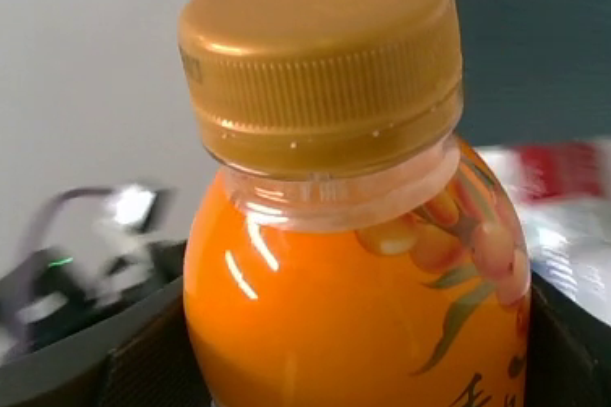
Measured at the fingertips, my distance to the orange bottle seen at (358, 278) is 6.0cm.
